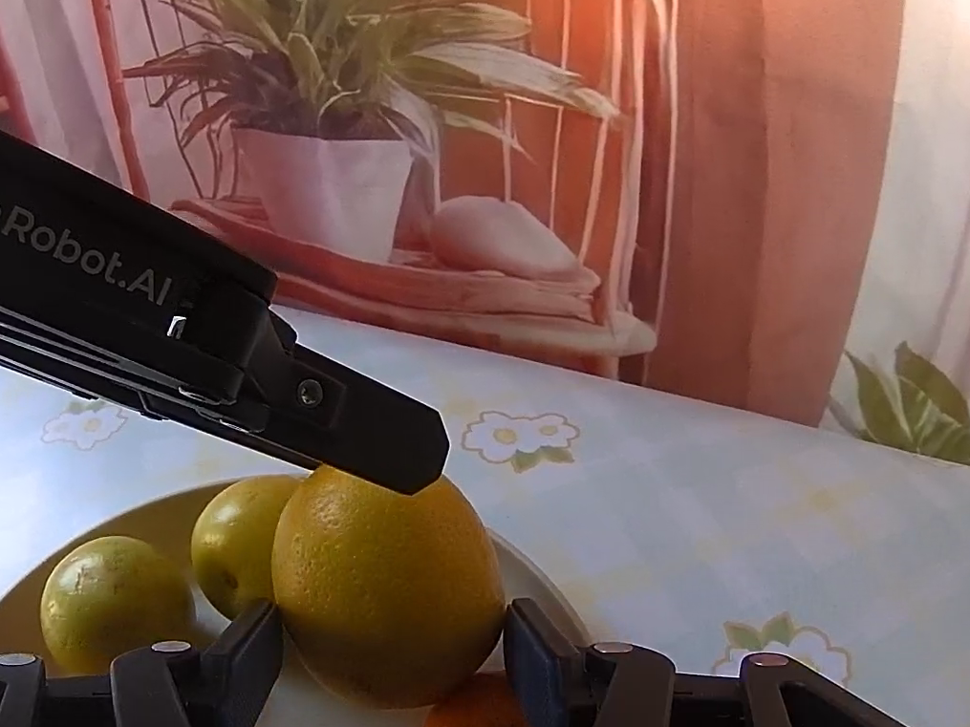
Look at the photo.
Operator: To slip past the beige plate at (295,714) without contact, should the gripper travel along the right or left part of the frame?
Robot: right
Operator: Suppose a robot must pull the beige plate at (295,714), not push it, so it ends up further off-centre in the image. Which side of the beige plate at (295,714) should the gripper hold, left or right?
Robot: left
